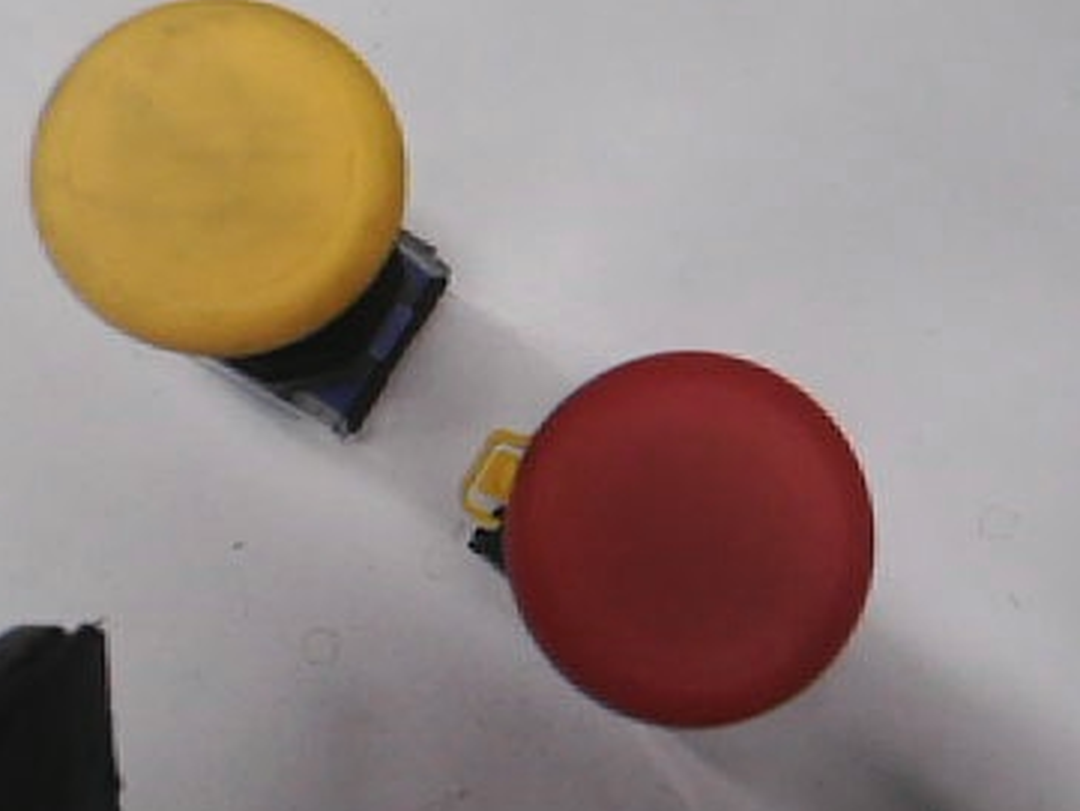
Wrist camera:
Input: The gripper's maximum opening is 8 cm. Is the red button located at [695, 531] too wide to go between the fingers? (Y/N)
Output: N
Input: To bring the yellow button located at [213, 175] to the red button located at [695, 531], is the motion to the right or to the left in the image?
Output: Right
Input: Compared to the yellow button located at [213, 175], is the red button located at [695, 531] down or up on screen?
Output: Down
